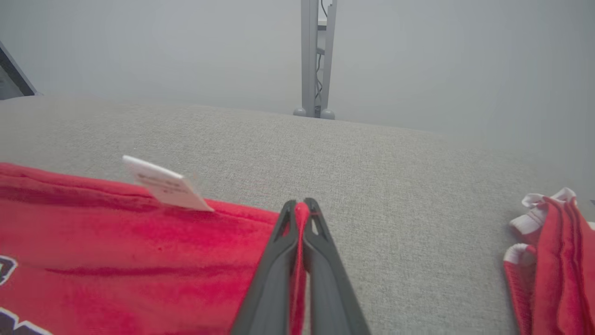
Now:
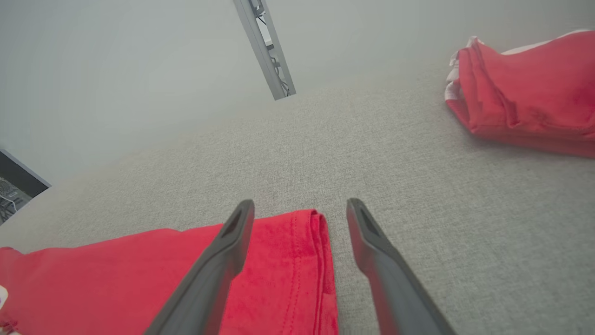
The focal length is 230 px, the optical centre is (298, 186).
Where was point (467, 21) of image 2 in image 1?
[535, 111]
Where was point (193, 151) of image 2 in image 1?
[178, 151]
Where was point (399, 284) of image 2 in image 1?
on the gripper
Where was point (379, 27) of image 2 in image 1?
[445, 75]
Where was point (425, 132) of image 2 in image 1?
[465, 300]
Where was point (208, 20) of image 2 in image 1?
out of view
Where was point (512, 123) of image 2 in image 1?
out of view
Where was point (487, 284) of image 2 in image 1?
out of view
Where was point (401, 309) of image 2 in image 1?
on the gripper
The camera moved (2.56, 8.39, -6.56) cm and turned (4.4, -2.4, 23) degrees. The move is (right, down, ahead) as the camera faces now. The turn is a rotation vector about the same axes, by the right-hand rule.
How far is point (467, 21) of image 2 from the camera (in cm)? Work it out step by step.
Match in image 1: (535, 111)
Lens distortion: too large to triangulate
Depth by eye ~ 55.7 cm
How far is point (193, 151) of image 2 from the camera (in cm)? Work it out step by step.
Match in image 1: (178, 151)
Lens distortion: small
Without the rotation = (178, 151) rotated by (-4.4, 2.4, -23) degrees = (189, 216)
Disparity in y = 216 - 151 = 65 px
Pixels from centre = 216 - 186 = 30 px
Depth = (focal length * move down - pixels from centre * move ahead) / disparity = (230 * 8.39 - 30 * (-6.56)) / 65 = (1929.7 - (-196.8)) / 65 = 2126.5 / 65 = 32.7 cm
